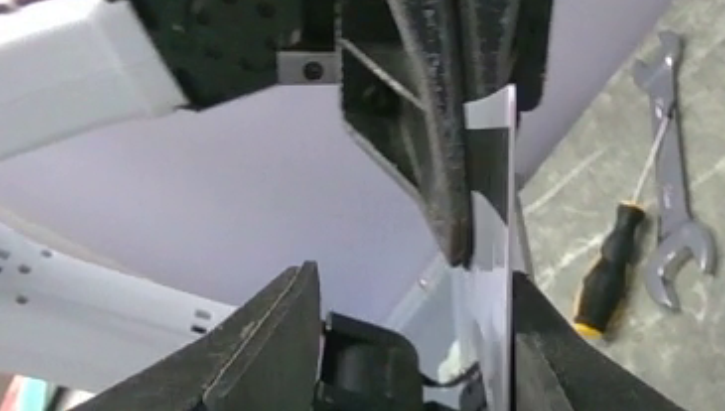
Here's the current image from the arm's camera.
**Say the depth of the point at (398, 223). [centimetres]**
78.1

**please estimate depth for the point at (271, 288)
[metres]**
0.134

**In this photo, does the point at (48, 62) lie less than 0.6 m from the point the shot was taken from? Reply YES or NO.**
YES

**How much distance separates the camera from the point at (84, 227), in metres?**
0.808

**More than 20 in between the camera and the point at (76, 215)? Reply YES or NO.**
YES

